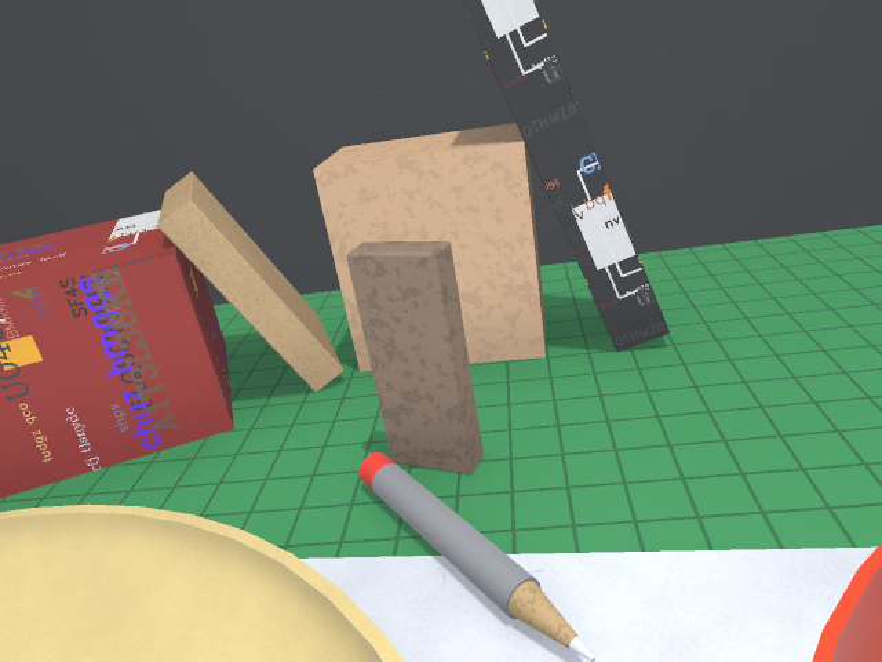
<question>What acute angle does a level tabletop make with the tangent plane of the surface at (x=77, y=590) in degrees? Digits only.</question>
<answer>22</answer>
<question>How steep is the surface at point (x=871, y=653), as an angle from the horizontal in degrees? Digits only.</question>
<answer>81</answer>
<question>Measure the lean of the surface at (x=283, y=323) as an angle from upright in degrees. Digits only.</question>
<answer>0</answer>
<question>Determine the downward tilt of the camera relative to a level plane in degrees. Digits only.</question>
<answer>25</answer>
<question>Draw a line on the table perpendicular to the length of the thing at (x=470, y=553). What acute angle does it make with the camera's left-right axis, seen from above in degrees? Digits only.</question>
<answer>31</answer>
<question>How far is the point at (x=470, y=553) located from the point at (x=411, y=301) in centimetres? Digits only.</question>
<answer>7</answer>
